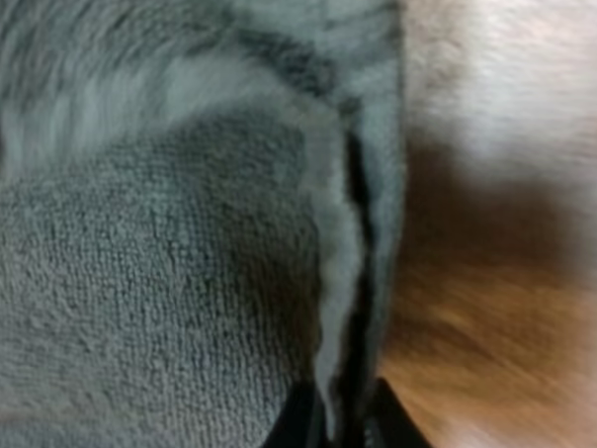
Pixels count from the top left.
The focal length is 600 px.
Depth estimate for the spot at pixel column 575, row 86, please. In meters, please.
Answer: approximately 0.085 m
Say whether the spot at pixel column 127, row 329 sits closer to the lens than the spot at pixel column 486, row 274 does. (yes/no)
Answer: no
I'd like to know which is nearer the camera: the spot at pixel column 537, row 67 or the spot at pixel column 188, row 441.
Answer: the spot at pixel column 537, row 67
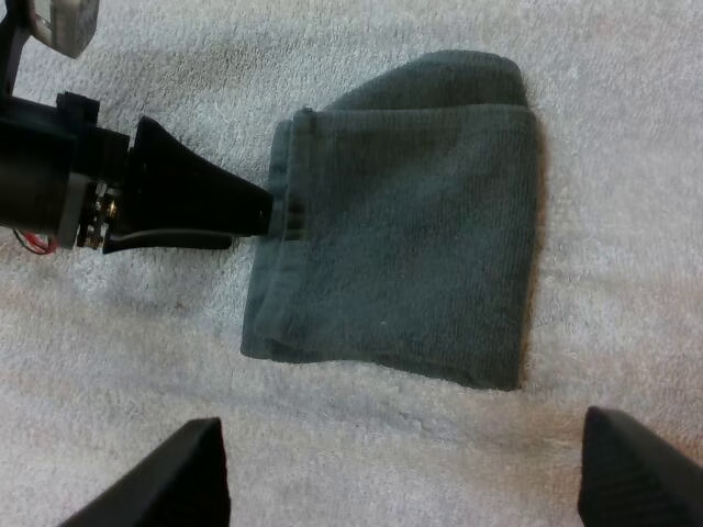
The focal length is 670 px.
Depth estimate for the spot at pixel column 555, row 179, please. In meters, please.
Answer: approximately 0.337 m
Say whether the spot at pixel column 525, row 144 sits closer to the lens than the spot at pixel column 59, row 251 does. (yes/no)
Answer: yes
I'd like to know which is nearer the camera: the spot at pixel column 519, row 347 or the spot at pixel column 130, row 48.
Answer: the spot at pixel column 519, row 347
